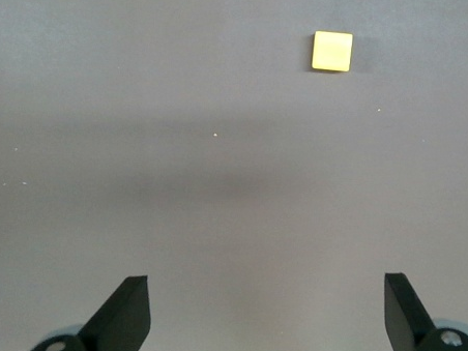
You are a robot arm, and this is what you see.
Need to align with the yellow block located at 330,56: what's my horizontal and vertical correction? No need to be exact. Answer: 6 cm right; 12 cm up
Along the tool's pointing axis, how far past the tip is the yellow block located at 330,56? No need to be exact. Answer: 39 cm
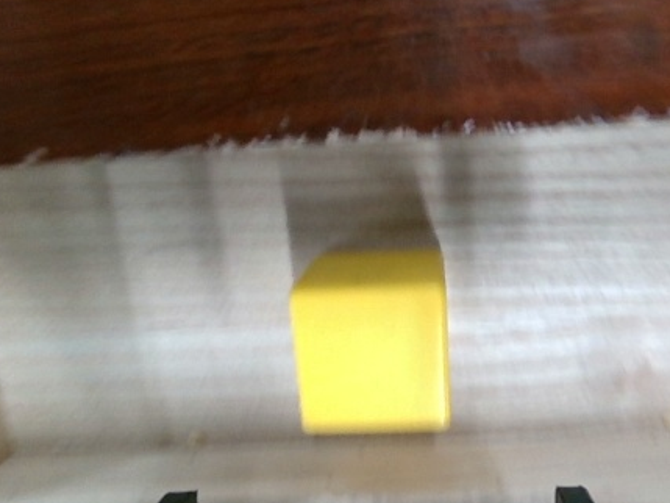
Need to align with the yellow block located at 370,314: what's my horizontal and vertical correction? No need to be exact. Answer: 0 cm left; 4 cm up
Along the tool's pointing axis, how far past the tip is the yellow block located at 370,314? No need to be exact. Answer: 3 cm
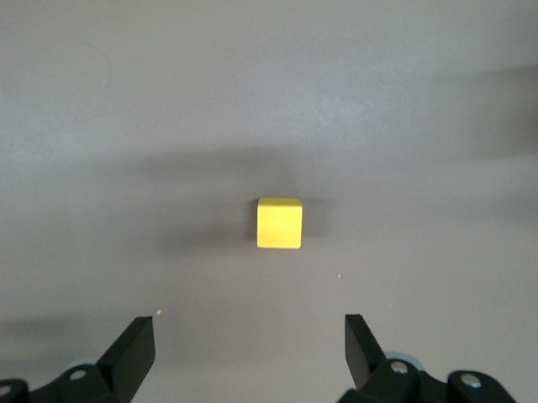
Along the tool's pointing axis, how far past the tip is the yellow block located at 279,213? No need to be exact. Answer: 21 cm
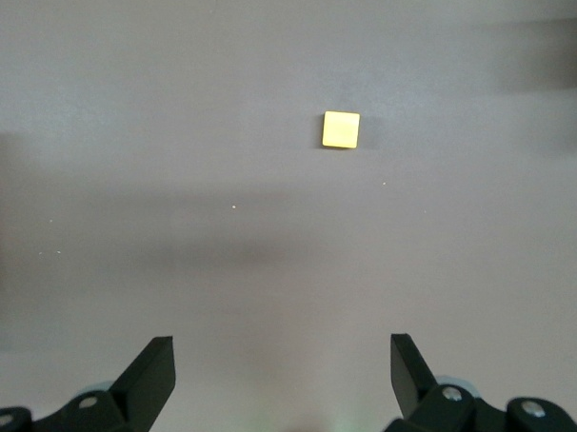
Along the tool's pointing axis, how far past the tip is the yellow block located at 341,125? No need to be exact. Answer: 39 cm
